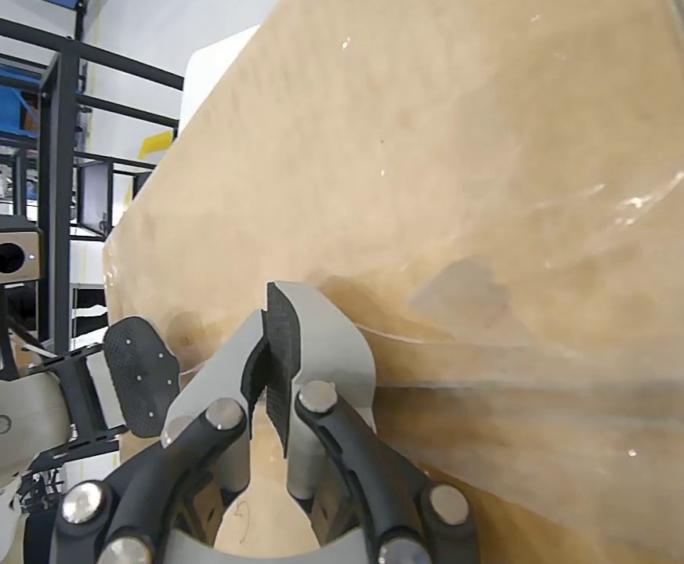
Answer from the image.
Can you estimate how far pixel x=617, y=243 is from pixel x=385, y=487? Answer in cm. roughly 6.9 cm
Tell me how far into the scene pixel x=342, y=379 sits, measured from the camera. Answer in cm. That's 9.2 cm.
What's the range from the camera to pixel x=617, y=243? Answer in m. I'd say 0.086 m.
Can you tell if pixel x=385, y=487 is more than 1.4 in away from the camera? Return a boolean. true
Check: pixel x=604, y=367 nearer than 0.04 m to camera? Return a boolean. false
